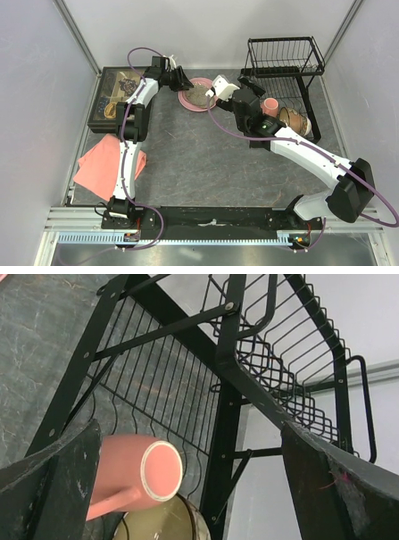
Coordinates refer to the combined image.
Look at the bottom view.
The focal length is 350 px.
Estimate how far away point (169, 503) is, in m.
0.397
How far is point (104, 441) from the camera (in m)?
0.365
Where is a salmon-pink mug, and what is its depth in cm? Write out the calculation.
Position in the image: (130, 478)
Endpoints: (131, 511), (147, 435)
Size in pixels = √((147 - 131)² + (511 - 435)²) = 78 px
Actual size ≈ 7.1 cm
Depth = focal length · actual size / size in pixels = 350 · 7.1 / 78 = 31.9 cm
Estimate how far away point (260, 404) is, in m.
0.287
